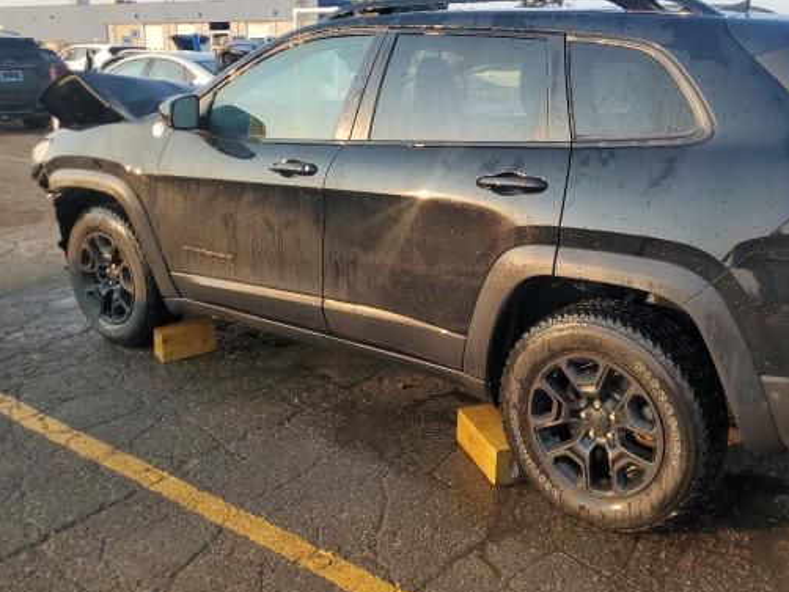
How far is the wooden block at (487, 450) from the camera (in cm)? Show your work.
Edge pixels: (471, 405), (497, 486)
Physical size ≈ 34.0 cm
Size in pixels = √((497 - 471)² + (486 - 405)²) = 85 px
Focal length ≈ 800 px
Distance from the camera = focal length × physical size / size in pixels = 800 × 34.0 / 85 = 320.0 cm
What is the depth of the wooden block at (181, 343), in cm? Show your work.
Edge pixels: (153, 348), (216, 331)
Physical size ≈ 35.0 cm
Size in pixels = √((216 - 153)² + (348 - 331)²) = 65 px
Distance from the camera = focal length × physical size / size in pixels = 800 × 35.0 / 65 = 430.8 cm
